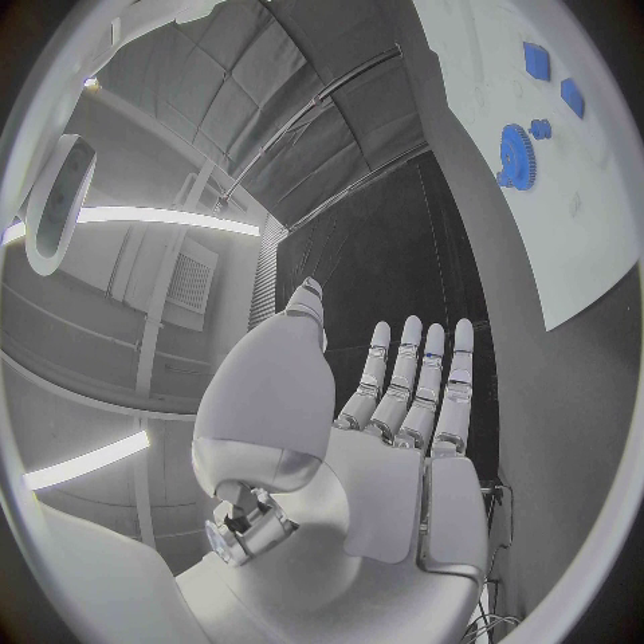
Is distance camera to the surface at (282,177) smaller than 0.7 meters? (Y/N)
N

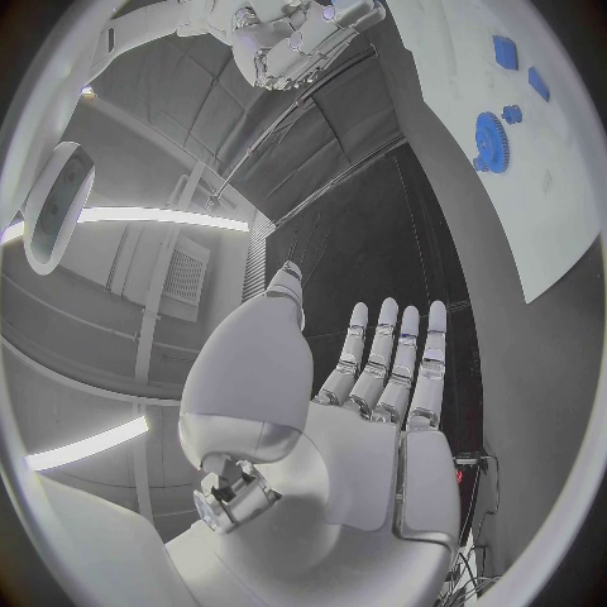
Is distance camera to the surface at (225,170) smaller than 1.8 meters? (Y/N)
Y

